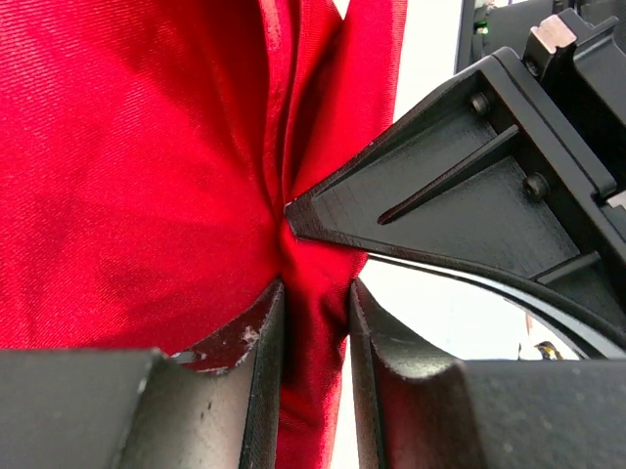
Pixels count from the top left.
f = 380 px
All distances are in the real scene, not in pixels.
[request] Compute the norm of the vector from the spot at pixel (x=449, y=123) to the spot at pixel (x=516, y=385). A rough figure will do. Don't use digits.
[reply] Four inches.
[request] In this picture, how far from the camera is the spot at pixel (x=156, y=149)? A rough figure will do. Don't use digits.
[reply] Four inches.
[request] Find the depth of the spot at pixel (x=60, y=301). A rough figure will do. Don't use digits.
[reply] Three inches.
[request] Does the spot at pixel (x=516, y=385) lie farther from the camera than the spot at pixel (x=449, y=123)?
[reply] No.
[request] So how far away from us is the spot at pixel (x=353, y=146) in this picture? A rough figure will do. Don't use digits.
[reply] Five inches.
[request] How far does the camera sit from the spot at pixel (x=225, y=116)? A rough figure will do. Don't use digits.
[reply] Five inches.
